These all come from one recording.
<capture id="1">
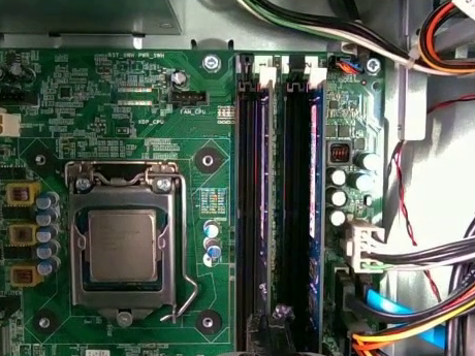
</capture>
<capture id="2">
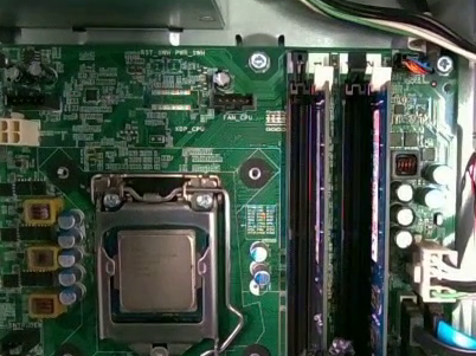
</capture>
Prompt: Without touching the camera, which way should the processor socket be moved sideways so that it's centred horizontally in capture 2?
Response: right

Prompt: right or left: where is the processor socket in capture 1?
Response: left

